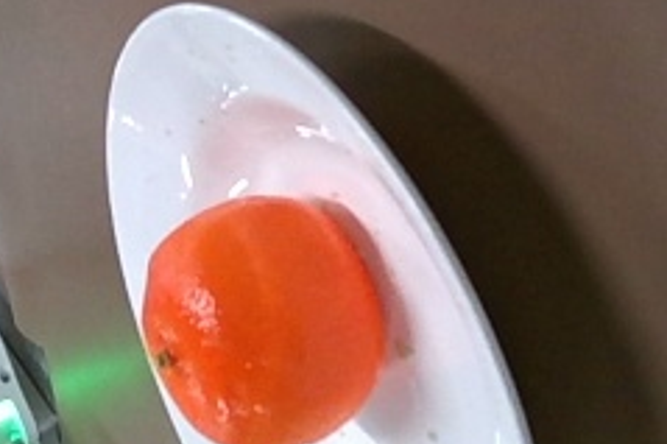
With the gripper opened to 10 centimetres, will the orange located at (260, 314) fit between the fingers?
Yes.

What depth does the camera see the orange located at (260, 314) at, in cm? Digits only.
28.2

